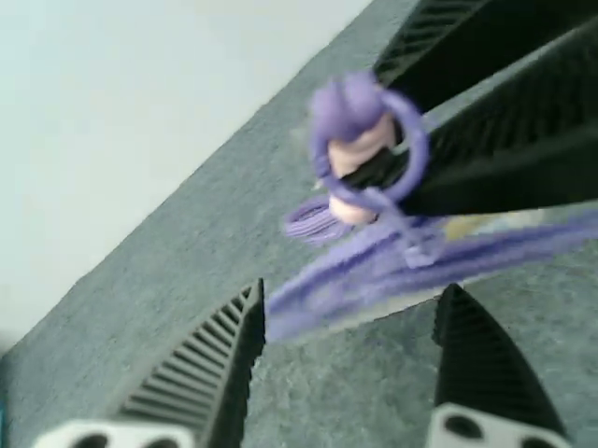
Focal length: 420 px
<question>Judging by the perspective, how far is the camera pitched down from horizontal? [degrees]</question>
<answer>44</answer>
